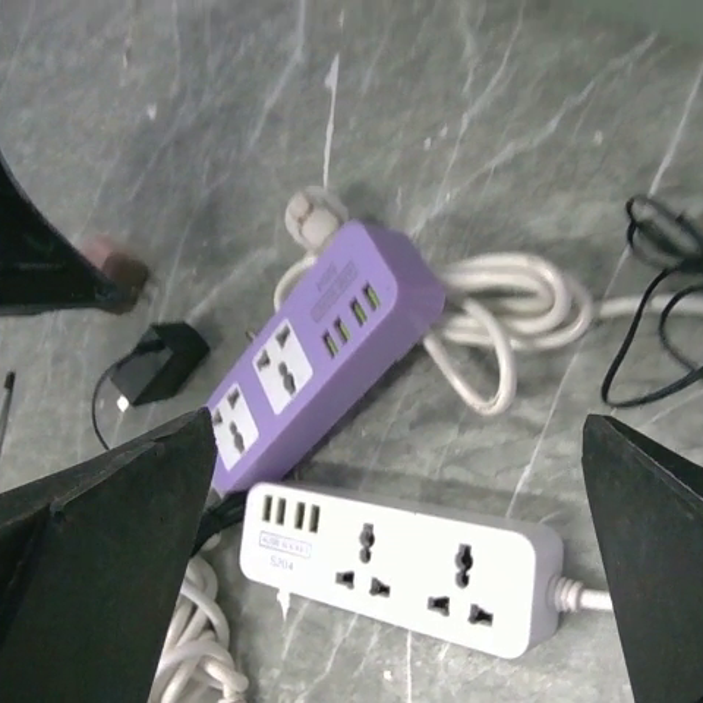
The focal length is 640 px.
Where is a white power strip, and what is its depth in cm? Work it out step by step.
Position in the image: (448, 571)
Opposite edges: (414, 630), (435, 507)
Size in the image = √((435 − 414)² + (630 − 507)²) = 125 px
Actual size ≈ 5.2 cm
Depth = focal length × actual size / size in the image = 640 × 5.2 / 125 = 26.6 cm
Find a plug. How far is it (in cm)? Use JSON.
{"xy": [154, 369], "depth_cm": 37.9}
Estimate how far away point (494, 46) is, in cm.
32.7
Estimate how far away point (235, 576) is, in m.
0.365
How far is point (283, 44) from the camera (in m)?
0.412
